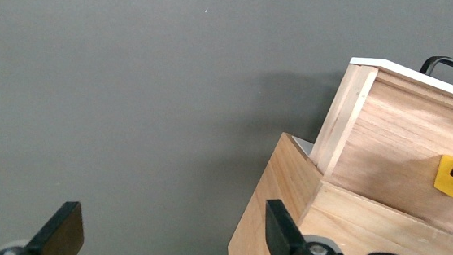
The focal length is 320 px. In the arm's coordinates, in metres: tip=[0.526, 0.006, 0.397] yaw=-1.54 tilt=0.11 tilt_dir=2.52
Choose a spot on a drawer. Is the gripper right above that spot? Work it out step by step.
Drawer: pixel (388, 139)
Going straight down, the gripper lands at: (204, 97)
Error right in the image ≈ 0.260 m
Error up in the image ≈ -0.042 m
Image right, in the arm's axes = (cos(yaw), sin(yaw)) = (cos(-1.54), sin(-1.54)) = (0.031, -1.000)
Image up, in the arm's axes = (-sin(yaw), cos(yaw)) = (1.000, 0.031)
Move = error right × image right + error up × image up = 0.260 × (0.031, -1.000) + (-0.042) × (1.000, 0.031) = (-0.034, -0.261) m
Target = tip + move = (0.526, 0.006) + (-0.034, -0.261) = (0.492, -0.255) m
Length of the move = √((-0.034)² + (-0.261)²) = 0.263 m
Lined up (within 0.02 m)? 0.263 ≥ 0.02, so no
